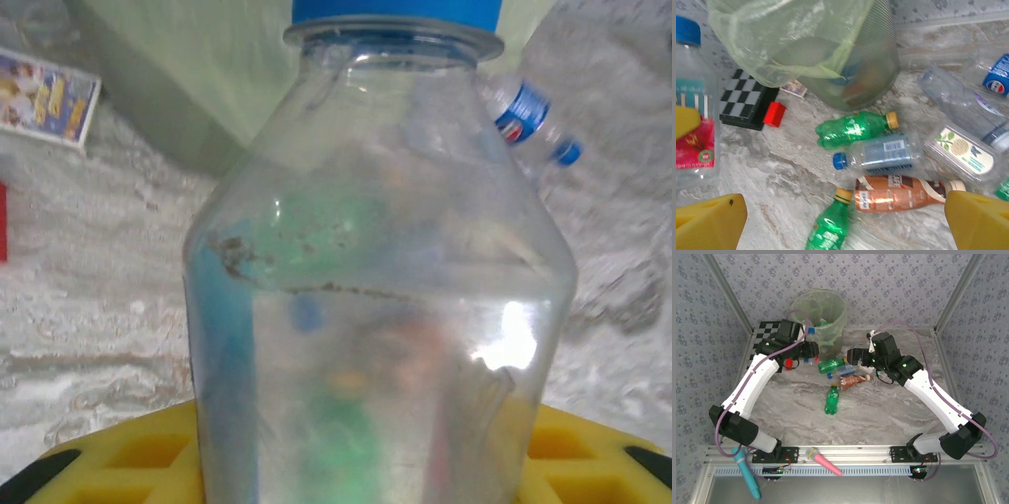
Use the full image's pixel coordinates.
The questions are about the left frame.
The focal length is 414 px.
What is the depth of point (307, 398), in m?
0.051
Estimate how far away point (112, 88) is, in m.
0.289
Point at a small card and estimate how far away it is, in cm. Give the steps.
Location: (47, 94)
Endpoints: (34, 138), (52, 62)
Size in pixels = √((52 − 34)² + (138 − 62)²) = 78 px
Actual size ≈ 6.1 cm
Distance = focal length × actual size ÷ size in pixels = 414 × 6.1 ÷ 78 = 32.4 cm
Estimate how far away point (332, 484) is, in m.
0.050
